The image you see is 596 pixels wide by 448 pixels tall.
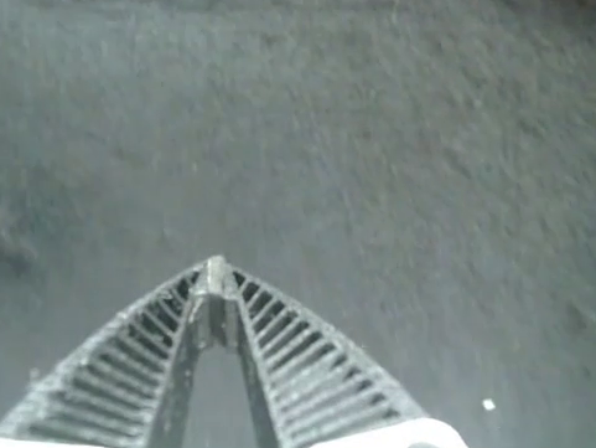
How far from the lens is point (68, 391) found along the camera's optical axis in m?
0.09

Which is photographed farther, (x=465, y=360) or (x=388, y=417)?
(x=465, y=360)

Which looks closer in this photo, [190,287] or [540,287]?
[190,287]

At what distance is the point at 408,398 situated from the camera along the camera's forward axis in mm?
90

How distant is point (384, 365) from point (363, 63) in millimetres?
100

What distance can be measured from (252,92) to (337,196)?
0.04 metres

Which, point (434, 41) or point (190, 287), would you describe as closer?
point (190, 287)

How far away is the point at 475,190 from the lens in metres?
0.19

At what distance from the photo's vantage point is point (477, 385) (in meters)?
0.19

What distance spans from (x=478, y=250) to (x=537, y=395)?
0.164 ft

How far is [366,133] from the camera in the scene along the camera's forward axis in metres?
0.19

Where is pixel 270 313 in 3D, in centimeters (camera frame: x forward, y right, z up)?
(11.2, -0.5, -1.8)

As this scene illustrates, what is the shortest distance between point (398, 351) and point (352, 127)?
0.244 feet

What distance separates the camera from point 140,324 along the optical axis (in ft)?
0.34

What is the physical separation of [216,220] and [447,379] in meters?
0.09

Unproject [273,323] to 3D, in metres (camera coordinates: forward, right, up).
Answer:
(0.107, -0.005, -0.019)

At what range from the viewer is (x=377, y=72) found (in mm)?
191

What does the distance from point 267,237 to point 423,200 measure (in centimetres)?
5.4

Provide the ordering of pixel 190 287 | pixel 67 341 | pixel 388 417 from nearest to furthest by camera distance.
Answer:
pixel 388 417 → pixel 190 287 → pixel 67 341

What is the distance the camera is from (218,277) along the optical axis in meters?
0.12

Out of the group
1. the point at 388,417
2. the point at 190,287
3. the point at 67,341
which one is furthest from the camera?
the point at 67,341

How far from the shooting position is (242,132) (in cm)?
18.2

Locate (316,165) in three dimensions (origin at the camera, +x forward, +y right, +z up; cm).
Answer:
(18.5, 0.6, 1.9)
